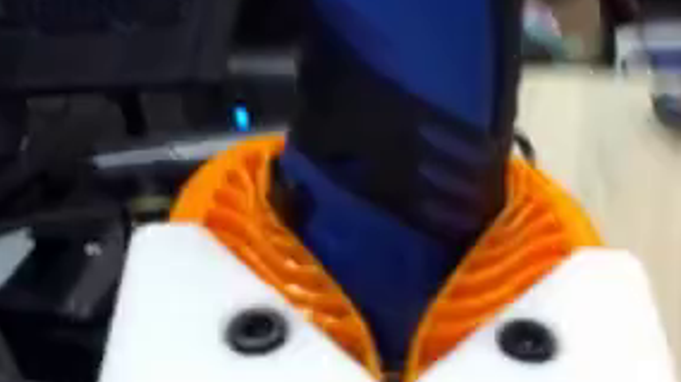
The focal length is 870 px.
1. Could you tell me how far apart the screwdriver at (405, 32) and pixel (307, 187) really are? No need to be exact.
4cm.
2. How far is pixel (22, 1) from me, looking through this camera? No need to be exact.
113cm.
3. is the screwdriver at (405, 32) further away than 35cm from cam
No.
